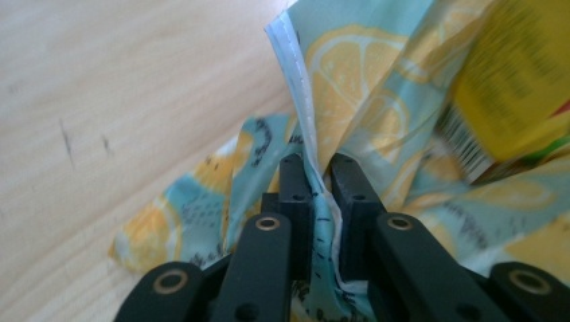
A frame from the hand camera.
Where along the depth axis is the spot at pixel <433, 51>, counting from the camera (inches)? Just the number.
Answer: 4.4
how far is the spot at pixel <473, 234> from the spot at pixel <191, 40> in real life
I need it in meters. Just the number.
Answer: 0.202
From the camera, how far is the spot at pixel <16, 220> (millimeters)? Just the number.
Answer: 156
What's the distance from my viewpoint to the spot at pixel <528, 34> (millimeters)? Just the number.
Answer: 93
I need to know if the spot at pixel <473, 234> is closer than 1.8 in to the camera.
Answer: Nope.
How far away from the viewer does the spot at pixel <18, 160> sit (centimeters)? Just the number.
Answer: 17.5
